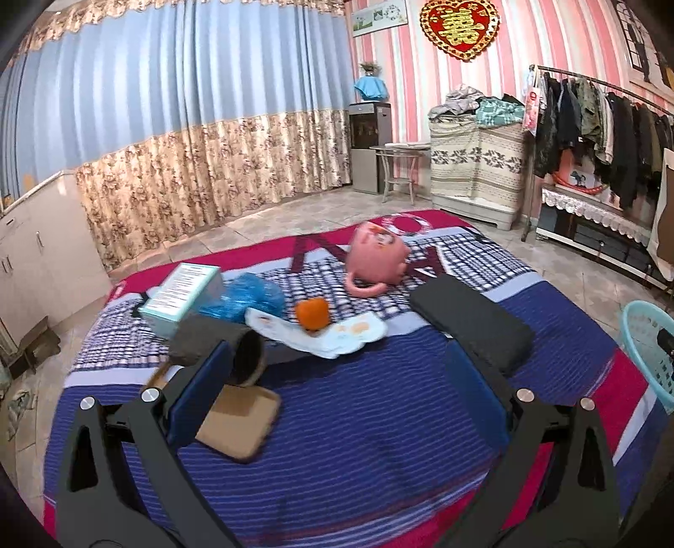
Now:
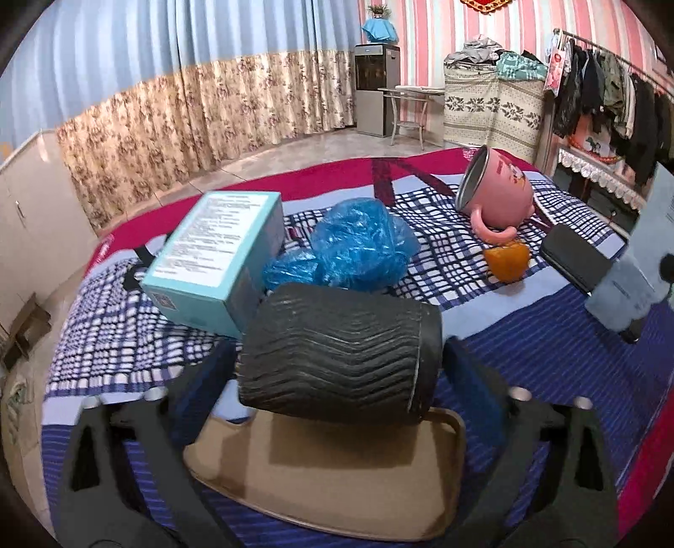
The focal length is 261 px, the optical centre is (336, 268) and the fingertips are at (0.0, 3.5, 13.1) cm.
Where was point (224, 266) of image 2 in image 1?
[180, 306]
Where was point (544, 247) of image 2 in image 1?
[410, 296]
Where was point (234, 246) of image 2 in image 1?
[187, 296]
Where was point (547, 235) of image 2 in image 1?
[422, 286]
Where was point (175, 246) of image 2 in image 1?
[158, 294]
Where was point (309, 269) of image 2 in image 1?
[218, 310]
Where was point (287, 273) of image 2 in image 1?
[207, 312]
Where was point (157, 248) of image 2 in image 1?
[152, 293]
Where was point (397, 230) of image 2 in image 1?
[267, 291]
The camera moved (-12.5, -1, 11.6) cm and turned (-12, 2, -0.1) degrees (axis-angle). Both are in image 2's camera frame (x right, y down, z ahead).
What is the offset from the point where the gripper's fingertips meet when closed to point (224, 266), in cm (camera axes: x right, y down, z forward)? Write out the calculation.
In image 1: (180, 306)
Lens distortion: too large to triangulate
Depth by eye ≈ 14.2 cm
Right of the camera ≈ -6.5 cm
Down from the camera ≈ -0.1 cm
From the fingertips = (right, down, depth) - fingertips = (-6.5, -0.1, 14.2) - (0.0, 3.5, 13.1) = (-6.5, -3.6, 1.1) cm
Between the fingers? no
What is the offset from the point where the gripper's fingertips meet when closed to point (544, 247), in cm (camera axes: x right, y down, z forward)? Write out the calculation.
In image 1: (410, 296)
Lens distortion: too large to triangulate
Depth by eye ≈ 19.3 cm
Right of the camera ≈ 20.1 cm
Down from the camera ≈ -2.0 cm
From the fingertips = (right, down, depth) - fingertips = (20.1, -2.0, 19.3) - (0.0, 3.5, 13.1) = (20.1, -5.5, 6.2) cm
Between the fingers? no
